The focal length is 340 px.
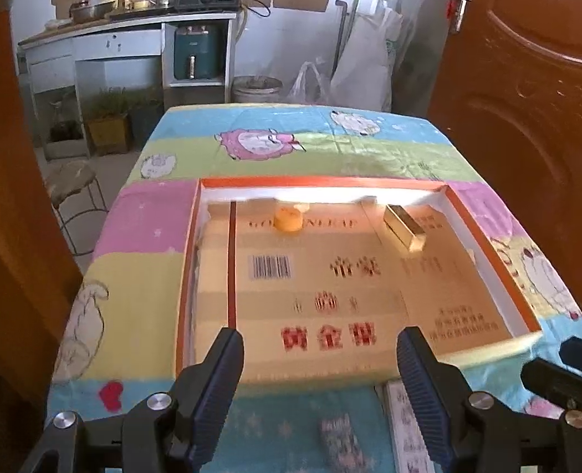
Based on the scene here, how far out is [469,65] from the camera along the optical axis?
809 mm

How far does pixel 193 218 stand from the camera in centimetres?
31.1

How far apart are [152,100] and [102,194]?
1.979 feet

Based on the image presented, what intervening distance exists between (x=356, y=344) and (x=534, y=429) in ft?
0.654

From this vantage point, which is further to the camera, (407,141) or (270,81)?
(270,81)

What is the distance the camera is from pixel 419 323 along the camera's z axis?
0.271 metres

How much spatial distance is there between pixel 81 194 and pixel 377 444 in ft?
5.394

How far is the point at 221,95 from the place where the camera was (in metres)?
1.641

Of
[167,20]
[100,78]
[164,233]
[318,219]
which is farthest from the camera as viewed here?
[100,78]

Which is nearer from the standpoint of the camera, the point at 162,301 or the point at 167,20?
the point at 162,301

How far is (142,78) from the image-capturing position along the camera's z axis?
1.675m

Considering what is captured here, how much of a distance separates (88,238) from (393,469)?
1.385 metres

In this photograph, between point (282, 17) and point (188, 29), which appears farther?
point (282, 17)

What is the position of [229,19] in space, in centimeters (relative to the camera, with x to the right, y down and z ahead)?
(-30.3, -99.2, 131.9)

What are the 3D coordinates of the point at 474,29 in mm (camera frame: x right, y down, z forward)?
(517, -615, 750)

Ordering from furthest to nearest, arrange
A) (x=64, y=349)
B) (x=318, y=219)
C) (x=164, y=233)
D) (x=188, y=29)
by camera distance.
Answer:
(x=188, y=29)
(x=318, y=219)
(x=164, y=233)
(x=64, y=349)

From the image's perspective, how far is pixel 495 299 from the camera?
0.294 m

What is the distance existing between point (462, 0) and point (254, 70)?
137.2 cm

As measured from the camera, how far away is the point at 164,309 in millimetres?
266

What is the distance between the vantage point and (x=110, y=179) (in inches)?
59.97

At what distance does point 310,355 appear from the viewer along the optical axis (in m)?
0.246

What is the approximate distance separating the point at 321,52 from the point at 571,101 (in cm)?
164.8

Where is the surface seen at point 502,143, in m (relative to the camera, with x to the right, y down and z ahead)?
(0.531, -0.242, 0.722)
